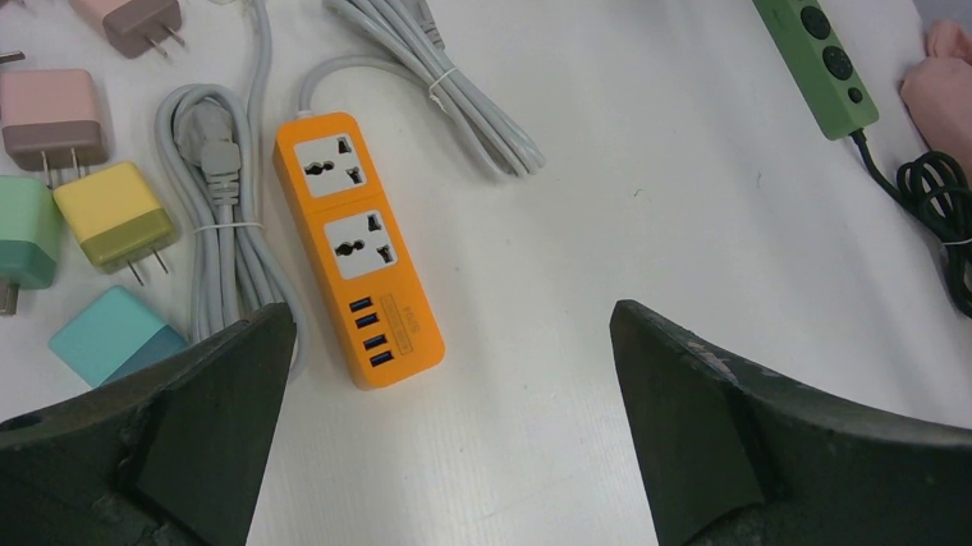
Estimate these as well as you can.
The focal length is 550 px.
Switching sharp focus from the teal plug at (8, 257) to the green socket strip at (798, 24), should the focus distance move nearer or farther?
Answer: Farther.
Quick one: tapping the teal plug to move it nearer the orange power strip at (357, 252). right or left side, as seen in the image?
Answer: Left.
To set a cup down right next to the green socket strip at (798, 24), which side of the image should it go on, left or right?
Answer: Right.
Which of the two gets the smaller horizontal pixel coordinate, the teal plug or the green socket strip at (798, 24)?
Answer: The teal plug.
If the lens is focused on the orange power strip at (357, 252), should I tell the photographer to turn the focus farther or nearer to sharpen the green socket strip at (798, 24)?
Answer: Farther.
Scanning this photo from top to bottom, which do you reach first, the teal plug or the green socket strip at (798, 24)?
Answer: The green socket strip.
